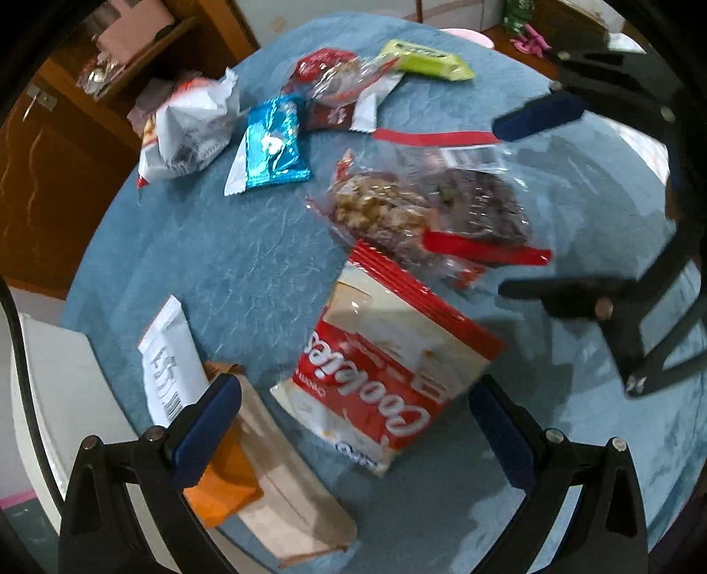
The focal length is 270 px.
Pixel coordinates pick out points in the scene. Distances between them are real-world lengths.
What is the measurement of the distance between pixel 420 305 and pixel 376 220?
0.123 ft

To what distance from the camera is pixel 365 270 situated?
0.104 metres

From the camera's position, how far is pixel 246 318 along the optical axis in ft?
0.449

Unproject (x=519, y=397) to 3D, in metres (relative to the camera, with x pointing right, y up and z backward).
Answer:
(0.081, -0.047, -0.107)

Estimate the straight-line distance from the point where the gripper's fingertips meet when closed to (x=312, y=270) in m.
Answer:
0.053

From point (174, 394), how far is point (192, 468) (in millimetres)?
56

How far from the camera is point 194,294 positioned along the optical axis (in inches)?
5.74

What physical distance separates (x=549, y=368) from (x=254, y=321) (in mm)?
154

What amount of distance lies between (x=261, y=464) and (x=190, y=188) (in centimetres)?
18.6

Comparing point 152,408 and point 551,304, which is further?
point 152,408

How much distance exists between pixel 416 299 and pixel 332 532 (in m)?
0.121

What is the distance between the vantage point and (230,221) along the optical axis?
149 mm

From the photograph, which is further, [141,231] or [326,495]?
[141,231]

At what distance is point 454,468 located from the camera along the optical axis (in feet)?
0.351

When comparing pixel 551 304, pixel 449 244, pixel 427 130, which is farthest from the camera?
pixel 427 130

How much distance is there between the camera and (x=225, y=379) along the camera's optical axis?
0.322ft

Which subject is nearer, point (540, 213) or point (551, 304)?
point (551, 304)

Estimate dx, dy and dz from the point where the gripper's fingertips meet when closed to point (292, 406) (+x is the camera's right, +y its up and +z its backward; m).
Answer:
(-0.026, -0.012, 0.019)

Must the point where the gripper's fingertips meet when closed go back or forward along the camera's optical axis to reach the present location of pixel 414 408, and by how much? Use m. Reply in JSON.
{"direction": "back", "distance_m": 0.035}

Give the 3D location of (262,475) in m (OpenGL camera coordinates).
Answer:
(-0.044, -0.086, -0.108)

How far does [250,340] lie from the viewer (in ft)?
0.442

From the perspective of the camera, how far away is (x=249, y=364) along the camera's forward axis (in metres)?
0.133

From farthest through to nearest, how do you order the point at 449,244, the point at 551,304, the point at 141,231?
the point at 141,231, the point at 449,244, the point at 551,304

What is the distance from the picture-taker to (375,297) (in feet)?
0.337

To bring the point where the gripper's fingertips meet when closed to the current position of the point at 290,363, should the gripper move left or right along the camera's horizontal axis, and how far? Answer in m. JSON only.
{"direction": "left", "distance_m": 0.030}

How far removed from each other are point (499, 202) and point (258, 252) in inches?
4.93

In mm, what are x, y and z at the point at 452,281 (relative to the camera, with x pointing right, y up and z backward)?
(46, 9, -120)
